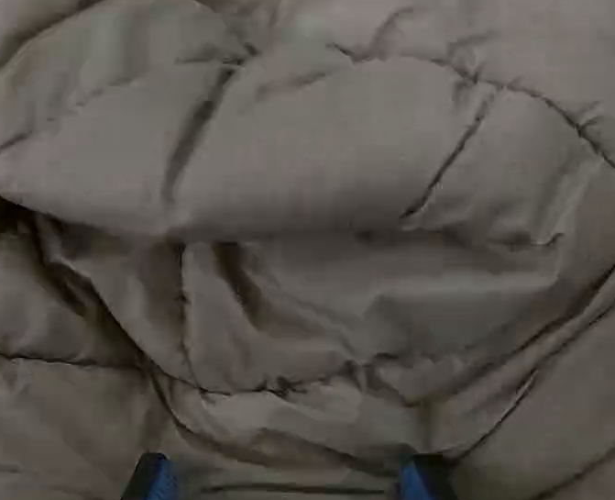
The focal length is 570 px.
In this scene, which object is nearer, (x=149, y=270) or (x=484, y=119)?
(x=484, y=119)

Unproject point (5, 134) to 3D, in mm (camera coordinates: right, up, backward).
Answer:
(-59, 25, -99)

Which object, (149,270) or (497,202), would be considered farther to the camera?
(149,270)

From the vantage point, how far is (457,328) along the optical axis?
95 mm

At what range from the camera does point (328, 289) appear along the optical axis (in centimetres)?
9.8

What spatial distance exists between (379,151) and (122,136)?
0.150ft

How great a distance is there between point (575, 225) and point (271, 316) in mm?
57

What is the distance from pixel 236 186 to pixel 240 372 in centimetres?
3.6

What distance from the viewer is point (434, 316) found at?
0.09 m

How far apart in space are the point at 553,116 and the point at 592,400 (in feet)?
0.18

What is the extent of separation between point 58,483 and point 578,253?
4.33 inches

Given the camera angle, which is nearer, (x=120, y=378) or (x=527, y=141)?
(x=527, y=141)

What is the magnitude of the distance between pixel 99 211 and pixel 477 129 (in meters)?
0.07

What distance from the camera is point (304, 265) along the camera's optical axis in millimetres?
99

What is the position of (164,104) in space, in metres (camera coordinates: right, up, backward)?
(-0.026, 0.027, -0.099)

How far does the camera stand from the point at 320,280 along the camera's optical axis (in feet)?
0.32

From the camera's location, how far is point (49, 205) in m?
0.10

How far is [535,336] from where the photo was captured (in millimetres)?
99

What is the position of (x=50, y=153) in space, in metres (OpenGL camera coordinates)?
(-0.048, 0.019, -0.098)

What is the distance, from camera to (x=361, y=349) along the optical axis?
0.324 feet

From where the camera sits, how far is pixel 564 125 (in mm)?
90
